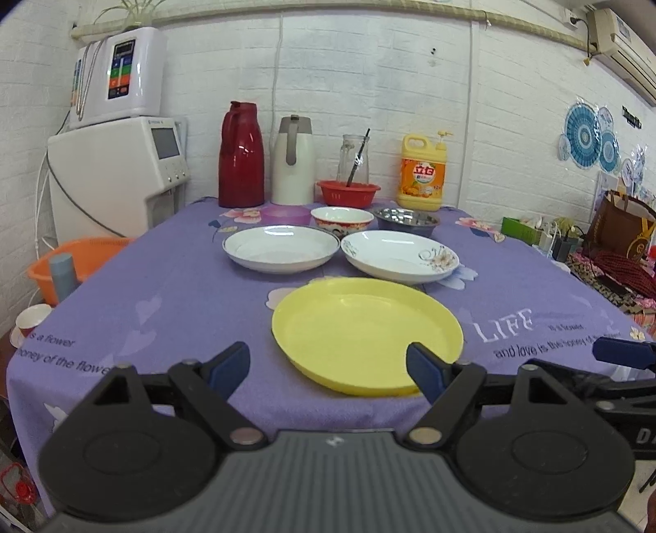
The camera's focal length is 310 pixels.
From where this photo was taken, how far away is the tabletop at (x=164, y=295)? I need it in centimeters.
33.0 centimeters

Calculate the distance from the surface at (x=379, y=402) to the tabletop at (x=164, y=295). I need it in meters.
0.279 meters

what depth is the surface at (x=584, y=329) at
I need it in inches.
12.3 inches

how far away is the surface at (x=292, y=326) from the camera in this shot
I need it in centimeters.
29.4 centimeters

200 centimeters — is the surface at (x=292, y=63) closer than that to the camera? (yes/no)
yes

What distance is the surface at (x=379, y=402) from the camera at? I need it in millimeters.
206 millimeters

